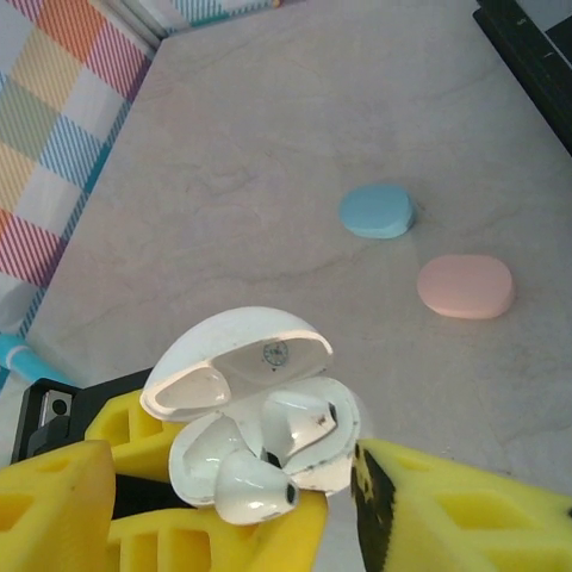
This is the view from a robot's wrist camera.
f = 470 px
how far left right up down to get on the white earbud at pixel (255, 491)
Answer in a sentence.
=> To center the white earbud at pixel (255, 491) on the tool axis, the gripper moves 0.5 centimeters right and 0.4 centimeters down.
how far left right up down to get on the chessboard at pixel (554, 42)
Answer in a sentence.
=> To center the chessboard on the tool axis, the gripper moves 21.7 centimeters right and 8.3 centimeters up.
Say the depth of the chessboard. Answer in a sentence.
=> In this image, the depth of the chessboard is roughly 31.0 centimeters.
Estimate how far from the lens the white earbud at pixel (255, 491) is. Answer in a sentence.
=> The range from the camera to the white earbud at pixel (255, 491) is 9.2 centimeters.
